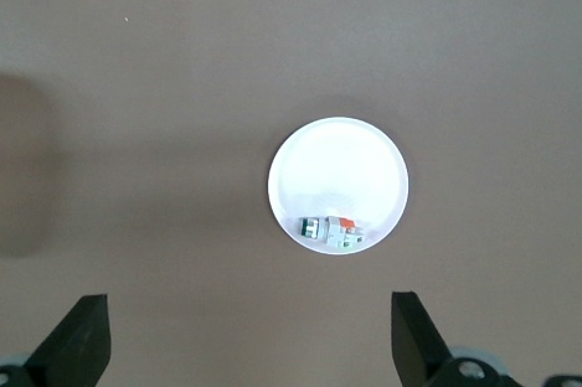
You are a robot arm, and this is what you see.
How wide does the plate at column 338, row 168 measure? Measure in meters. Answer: 0.186
